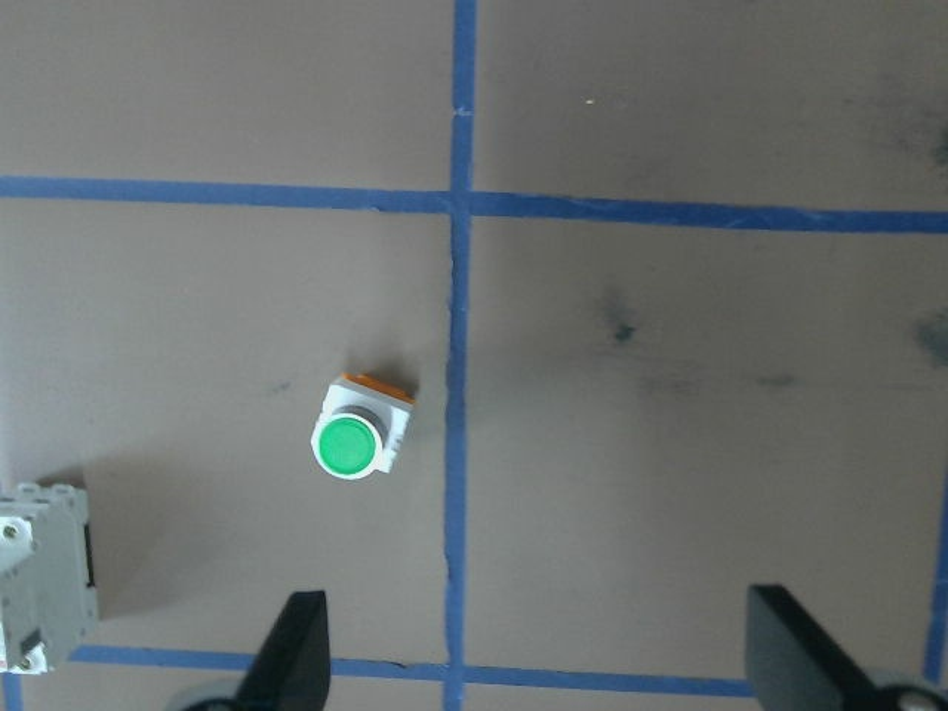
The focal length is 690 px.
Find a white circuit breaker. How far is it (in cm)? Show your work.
Location: (48, 585)
Opposite edges: (48, 488), (48, 670)
Size in pixels = 670 - 488 = 182 px
Physical size ≈ 8.4 cm
Distance from the camera = focal length · physical size / size in pixels = 690 · 8.4 / 182 = 31.8 cm
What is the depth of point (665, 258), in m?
0.320
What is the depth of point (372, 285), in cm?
32.7
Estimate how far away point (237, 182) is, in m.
0.322
